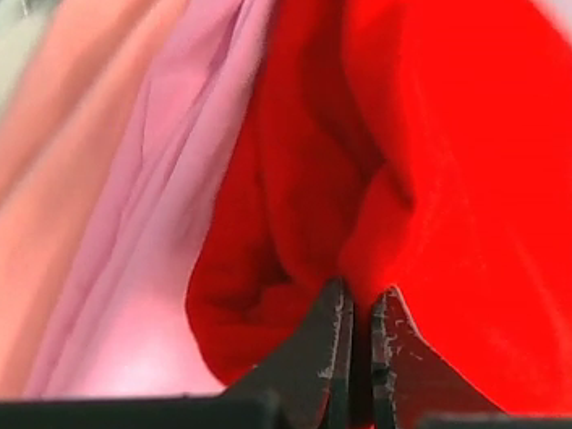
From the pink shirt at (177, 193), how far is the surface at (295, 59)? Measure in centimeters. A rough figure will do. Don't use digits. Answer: Five centimetres.
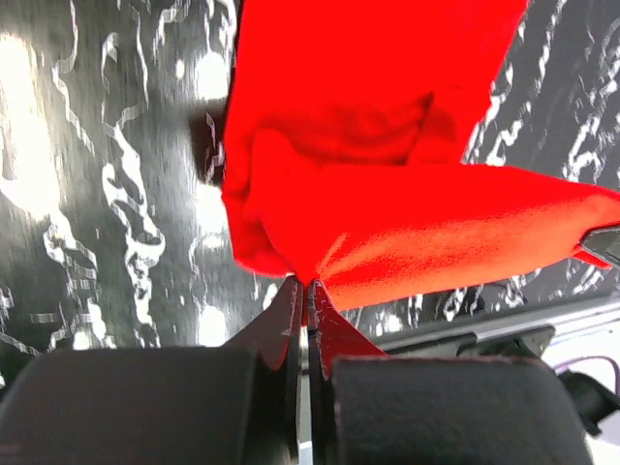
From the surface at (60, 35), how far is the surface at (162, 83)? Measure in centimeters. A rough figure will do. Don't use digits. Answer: Five centimetres.
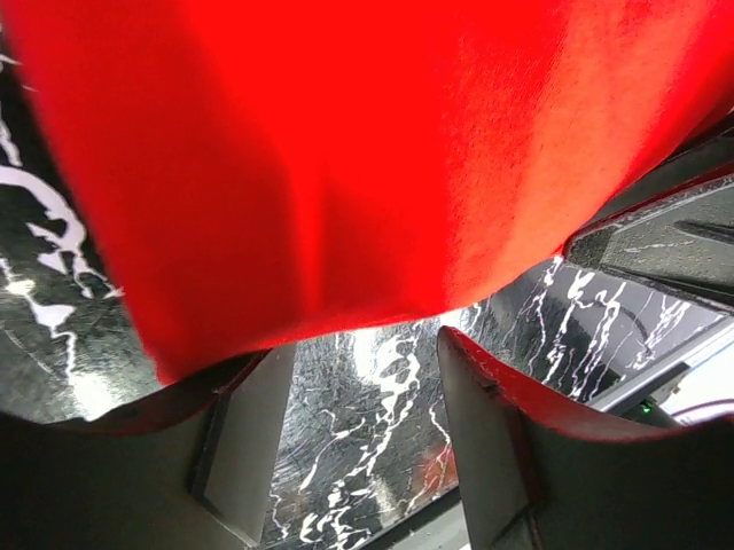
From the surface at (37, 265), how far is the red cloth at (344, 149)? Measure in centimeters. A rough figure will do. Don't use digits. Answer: Eight centimetres.
